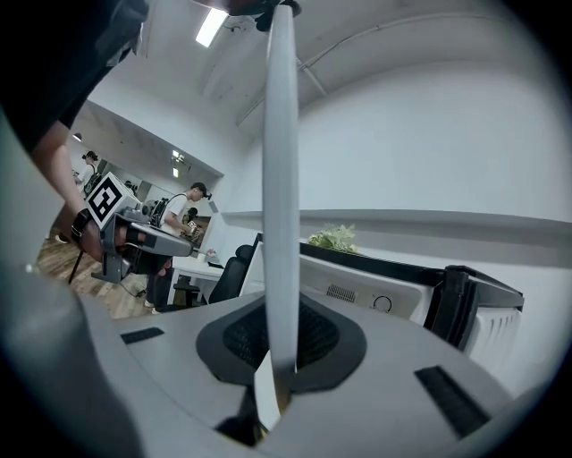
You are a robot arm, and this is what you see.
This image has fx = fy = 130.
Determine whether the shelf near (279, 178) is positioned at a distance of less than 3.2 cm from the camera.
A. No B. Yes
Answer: A
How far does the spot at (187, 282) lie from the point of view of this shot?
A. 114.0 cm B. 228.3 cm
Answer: B
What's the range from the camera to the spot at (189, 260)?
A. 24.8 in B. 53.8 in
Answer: B
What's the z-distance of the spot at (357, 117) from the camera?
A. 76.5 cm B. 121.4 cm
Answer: A
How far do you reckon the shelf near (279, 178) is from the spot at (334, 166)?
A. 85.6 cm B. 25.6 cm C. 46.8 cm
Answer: A
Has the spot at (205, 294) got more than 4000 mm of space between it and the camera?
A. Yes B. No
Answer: B
